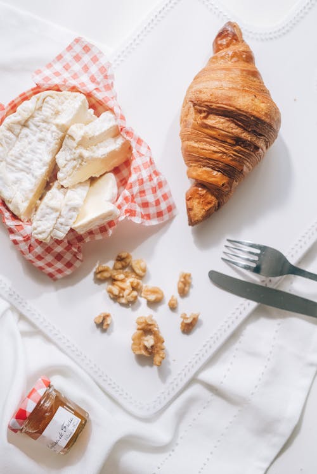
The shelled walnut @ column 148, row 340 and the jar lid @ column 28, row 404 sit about nine centimetres from each other.
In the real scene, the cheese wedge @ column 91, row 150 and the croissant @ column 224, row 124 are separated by nine centimetres, point to point.
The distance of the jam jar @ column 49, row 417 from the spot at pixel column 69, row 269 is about ten centimetres.
